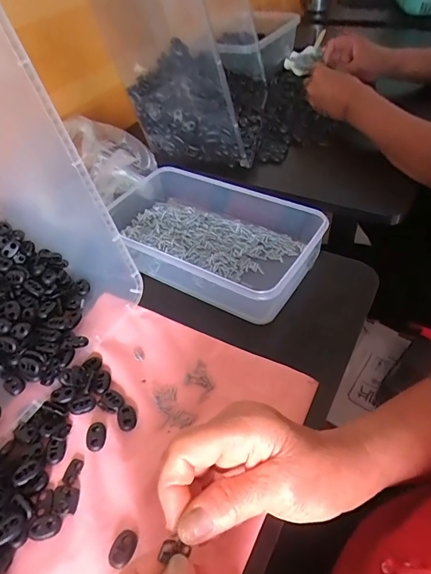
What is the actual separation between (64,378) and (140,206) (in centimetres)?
24.5

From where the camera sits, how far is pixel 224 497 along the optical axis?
0.22m

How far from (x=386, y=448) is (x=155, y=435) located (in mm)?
169

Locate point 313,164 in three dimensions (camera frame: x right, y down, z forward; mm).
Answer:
(150, -188, 609)

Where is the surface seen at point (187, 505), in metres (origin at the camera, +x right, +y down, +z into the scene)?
(-0.016, 0.121, 0.221)

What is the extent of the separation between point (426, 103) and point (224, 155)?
1.519 ft

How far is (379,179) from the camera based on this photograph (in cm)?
56.6

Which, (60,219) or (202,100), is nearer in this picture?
(60,219)

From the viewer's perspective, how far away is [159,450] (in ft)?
1.00

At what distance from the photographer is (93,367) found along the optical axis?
0.35 meters

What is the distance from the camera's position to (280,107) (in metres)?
0.67

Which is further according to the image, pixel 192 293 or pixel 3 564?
pixel 192 293

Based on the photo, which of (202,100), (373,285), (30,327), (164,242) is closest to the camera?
(30,327)

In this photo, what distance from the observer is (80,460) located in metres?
0.30

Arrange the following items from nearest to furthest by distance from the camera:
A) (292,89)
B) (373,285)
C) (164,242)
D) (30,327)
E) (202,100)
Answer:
(30,327)
(373,285)
(164,242)
(202,100)
(292,89)

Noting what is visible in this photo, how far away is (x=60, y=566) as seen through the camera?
0.26m

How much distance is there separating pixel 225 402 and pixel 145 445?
2.83 inches

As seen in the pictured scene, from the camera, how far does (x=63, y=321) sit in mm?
372

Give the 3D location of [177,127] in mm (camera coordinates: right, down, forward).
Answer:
(-52, -216, 535)

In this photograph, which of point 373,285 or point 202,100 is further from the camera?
point 202,100

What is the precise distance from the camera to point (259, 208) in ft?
1.51

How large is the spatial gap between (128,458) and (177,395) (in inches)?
2.47

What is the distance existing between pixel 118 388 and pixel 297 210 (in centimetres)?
25.7
